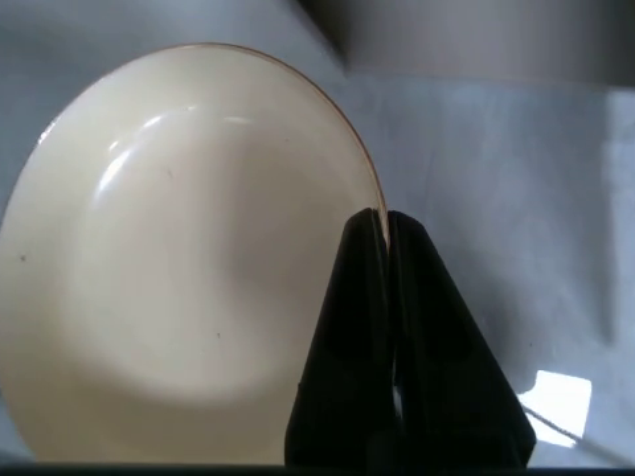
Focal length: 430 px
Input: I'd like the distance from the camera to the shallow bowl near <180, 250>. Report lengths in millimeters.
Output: roughly 183mm
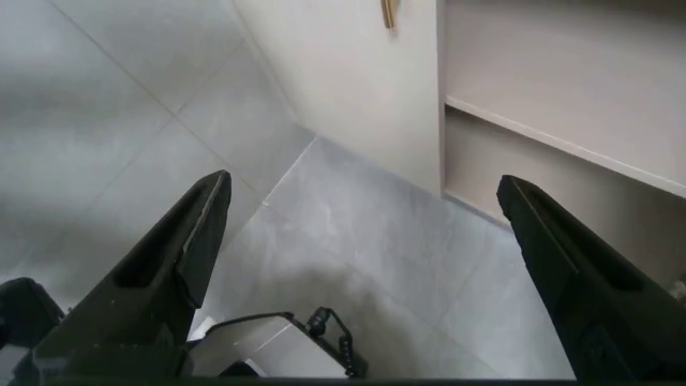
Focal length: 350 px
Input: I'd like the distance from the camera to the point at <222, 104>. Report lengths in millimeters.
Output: roughly 734mm
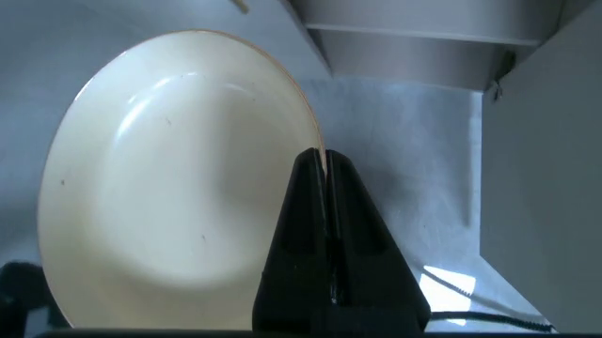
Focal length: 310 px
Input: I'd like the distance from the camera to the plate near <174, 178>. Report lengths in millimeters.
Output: roughly 192mm
